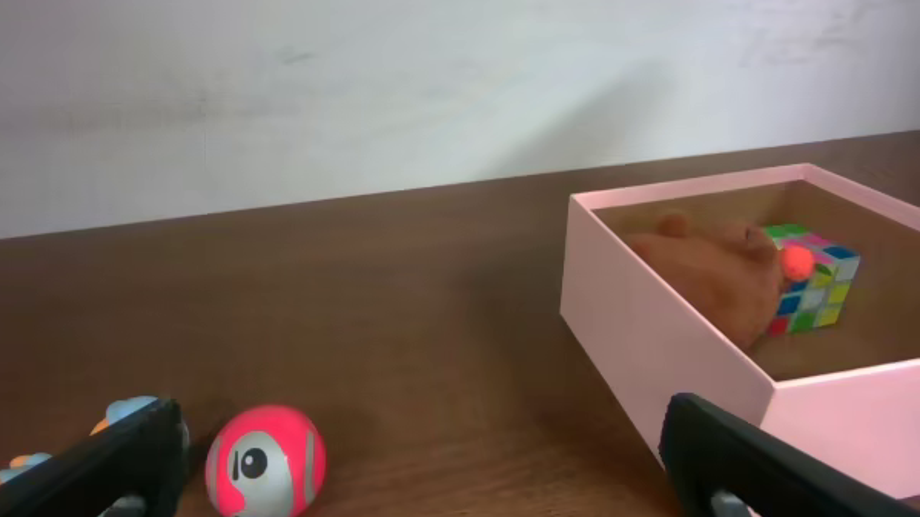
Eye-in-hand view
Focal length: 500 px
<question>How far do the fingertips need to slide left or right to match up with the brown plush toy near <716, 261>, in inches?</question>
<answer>Right by 6.8 inches</answer>
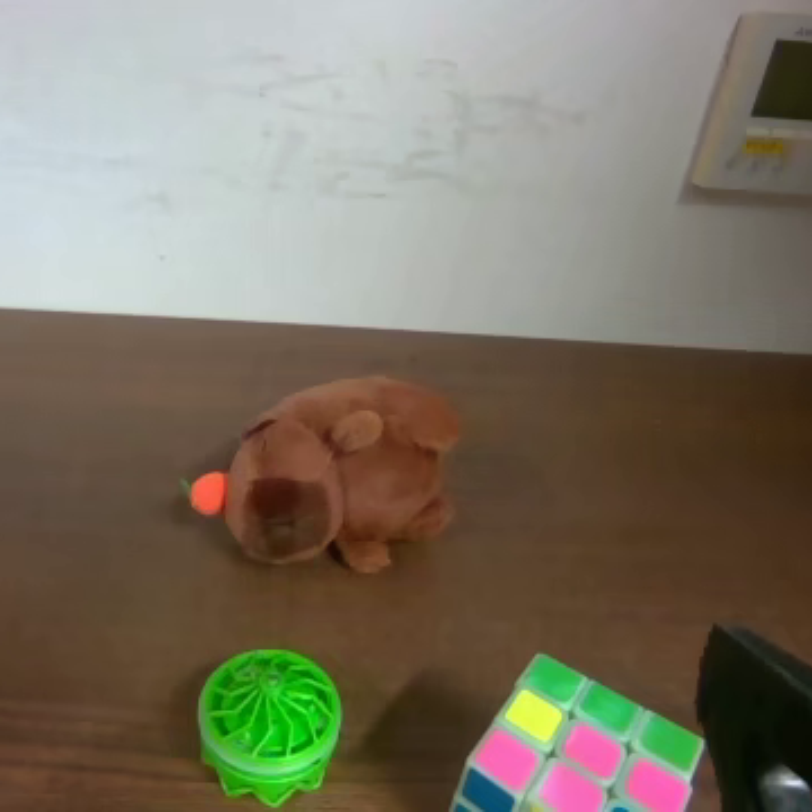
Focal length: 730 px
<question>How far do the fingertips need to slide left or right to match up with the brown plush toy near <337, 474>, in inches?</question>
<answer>Right by 0.5 inches</answer>
